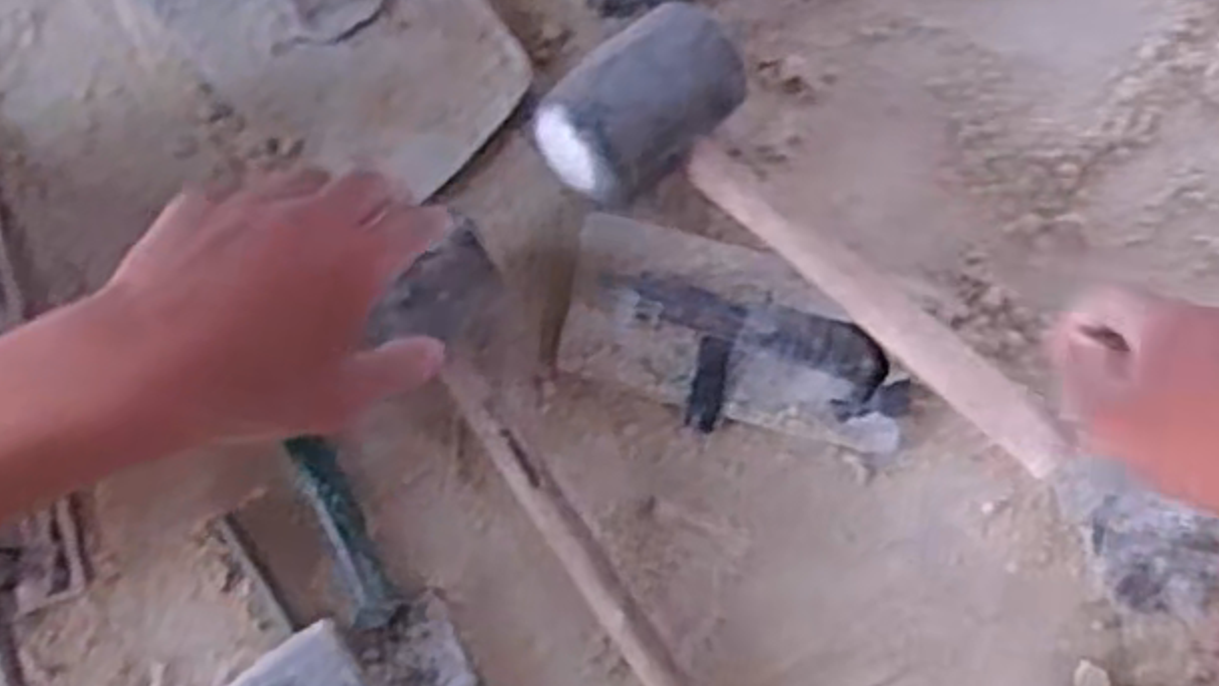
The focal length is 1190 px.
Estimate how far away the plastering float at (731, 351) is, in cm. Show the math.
Edges: (568, 306), (906, 395)
Physical size ~ 17.4 cm
Size in the image = sqrt((906 - 568)**2 + (395 - 306)**2) = 350 px
Depth = focal length * physical size / size in the image = 1190 * 17.4 / 350 = 59.2 cm
